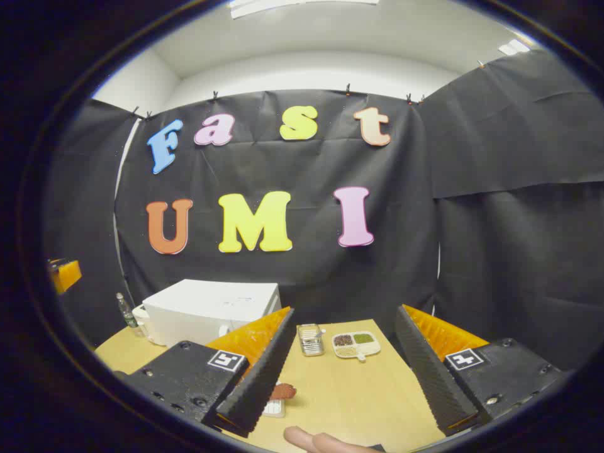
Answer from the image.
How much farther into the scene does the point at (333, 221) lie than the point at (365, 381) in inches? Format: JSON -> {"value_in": 20.5}
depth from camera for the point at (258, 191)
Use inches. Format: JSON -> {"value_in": 36.2}
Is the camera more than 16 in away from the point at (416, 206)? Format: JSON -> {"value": true}
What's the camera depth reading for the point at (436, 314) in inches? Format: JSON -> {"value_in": 31.0}
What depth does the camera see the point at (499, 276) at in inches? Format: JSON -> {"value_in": 18.0}
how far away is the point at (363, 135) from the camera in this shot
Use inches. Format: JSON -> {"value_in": 35.4}
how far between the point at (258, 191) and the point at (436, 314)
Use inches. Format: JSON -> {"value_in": 45.4}
